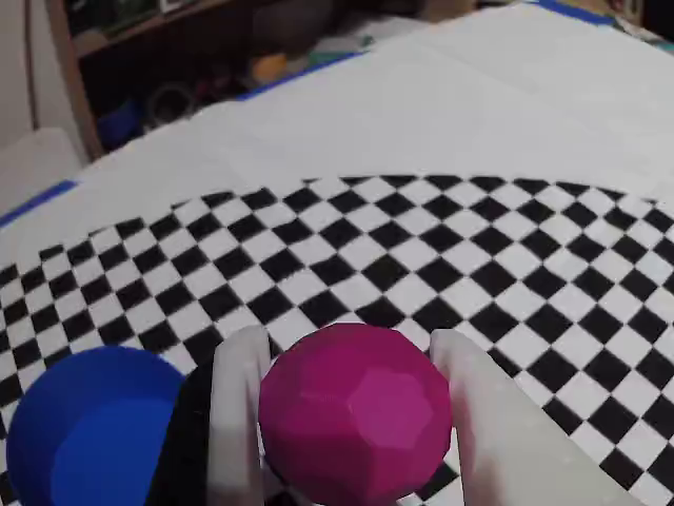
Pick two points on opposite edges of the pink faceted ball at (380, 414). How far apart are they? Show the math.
Real size ≈ 3.4 cm
Edge pixels: (259, 414), (450, 414)
Apparent size = 450 - 259 = 191 px
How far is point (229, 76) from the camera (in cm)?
113.4
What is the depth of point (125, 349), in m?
0.23
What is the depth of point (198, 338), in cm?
28.4
